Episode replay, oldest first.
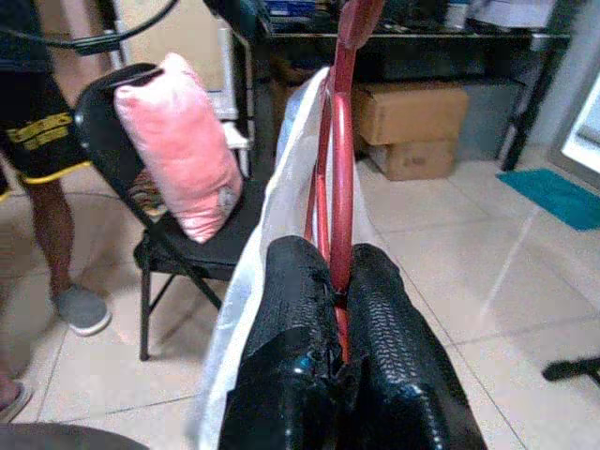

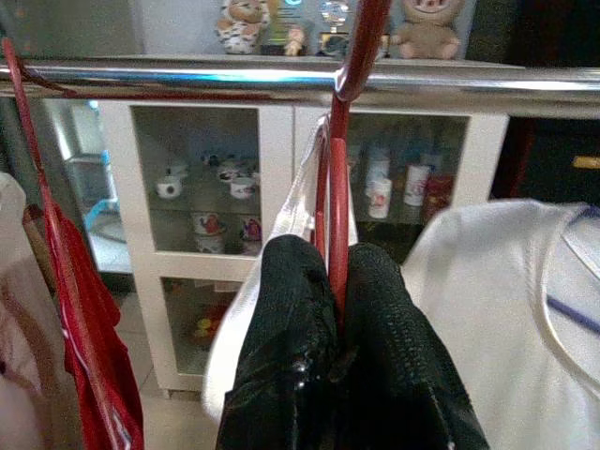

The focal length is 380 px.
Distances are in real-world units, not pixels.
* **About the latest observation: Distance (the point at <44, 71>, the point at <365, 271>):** 181 millimeters.
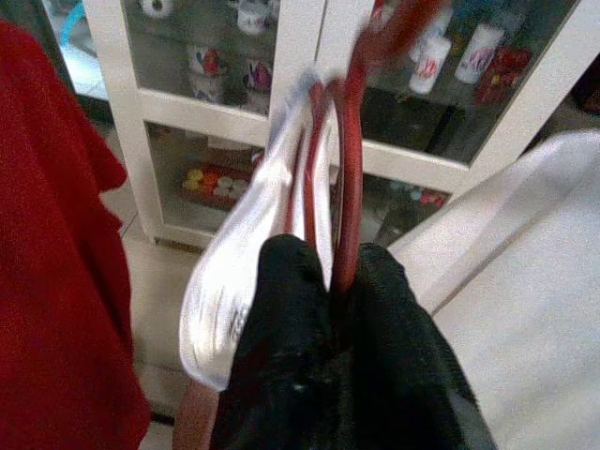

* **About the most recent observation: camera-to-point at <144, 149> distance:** 763 millimeters.
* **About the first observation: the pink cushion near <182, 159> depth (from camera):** 777 millimeters.
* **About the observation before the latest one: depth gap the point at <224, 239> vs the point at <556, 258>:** 589 millimeters.
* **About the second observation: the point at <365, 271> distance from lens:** 80 millimeters.
